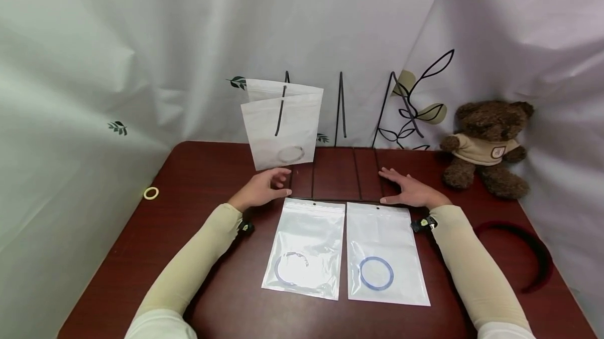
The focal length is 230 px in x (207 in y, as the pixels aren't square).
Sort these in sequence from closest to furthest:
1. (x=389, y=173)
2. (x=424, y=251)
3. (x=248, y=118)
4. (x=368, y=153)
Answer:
(x=248, y=118) < (x=424, y=251) < (x=389, y=173) < (x=368, y=153)

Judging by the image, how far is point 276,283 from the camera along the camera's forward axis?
48.3cm

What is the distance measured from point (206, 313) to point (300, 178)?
40.0cm

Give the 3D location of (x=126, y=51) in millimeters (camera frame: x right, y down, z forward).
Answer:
(-371, -277, 499)

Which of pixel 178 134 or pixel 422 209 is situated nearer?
pixel 422 209

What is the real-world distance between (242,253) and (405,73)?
575mm

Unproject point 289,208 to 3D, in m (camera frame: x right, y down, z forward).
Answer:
(-0.031, 0.113, 0.599)

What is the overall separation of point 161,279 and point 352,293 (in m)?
0.366

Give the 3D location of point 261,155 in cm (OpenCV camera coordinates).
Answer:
(-10.1, -3.9, 57.2)

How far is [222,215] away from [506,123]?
0.673 metres

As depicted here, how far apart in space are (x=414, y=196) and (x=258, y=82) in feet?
1.483

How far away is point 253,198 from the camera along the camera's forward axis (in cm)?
50.8

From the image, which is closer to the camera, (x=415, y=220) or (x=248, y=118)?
(x=248, y=118)

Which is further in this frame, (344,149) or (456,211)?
(344,149)

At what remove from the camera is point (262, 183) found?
541 millimetres

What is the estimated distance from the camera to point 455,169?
0.600m

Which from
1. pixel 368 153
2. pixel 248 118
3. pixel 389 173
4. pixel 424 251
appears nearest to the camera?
pixel 248 118

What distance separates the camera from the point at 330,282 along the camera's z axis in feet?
1.583

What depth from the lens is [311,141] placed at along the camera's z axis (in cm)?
57.6

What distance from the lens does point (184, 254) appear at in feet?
1.444

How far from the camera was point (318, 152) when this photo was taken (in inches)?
29.27

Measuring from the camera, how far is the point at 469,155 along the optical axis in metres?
0.621

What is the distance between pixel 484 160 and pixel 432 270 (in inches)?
13.87
